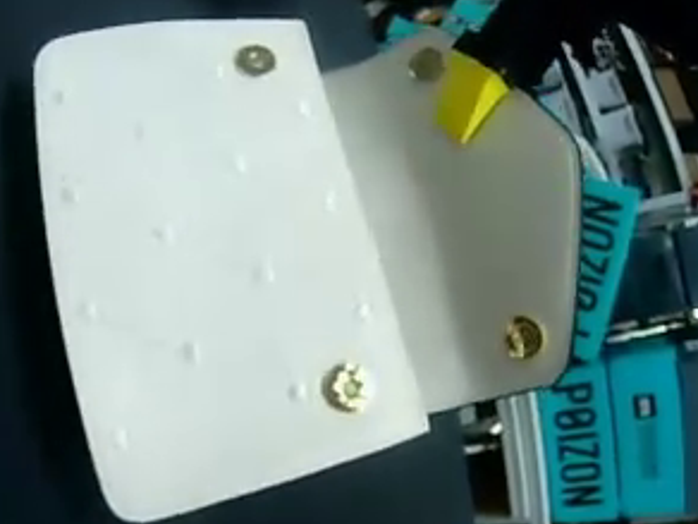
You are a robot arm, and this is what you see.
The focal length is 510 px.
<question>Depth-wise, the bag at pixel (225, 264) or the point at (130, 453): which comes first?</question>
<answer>The point at (130, 453)</answer>
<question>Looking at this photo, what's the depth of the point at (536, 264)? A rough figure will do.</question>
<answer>21 centimetres</answer>
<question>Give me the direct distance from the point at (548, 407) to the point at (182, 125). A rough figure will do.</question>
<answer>96 centimetres</answer>
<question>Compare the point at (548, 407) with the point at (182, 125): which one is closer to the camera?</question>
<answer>The point at (182, 125)</answer>
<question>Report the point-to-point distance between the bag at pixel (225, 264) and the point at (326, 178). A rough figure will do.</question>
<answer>6 centimetres</answer>
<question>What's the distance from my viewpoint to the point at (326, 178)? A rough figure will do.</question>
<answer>22 centimetres</answer>
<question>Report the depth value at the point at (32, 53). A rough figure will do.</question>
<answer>22 centimetres</answer>
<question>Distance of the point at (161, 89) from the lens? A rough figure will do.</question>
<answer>20 centimetres</answer>
